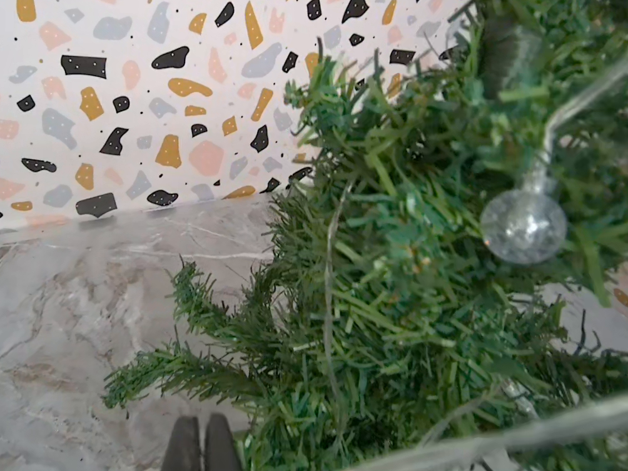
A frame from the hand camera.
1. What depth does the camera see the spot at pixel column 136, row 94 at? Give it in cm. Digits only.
48.8
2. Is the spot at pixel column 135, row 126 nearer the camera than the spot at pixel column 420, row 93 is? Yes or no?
no
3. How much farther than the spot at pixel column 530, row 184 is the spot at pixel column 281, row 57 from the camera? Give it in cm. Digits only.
47.0
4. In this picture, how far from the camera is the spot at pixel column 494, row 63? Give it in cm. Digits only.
14.1
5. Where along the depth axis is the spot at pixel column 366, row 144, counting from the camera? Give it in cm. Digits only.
13.5
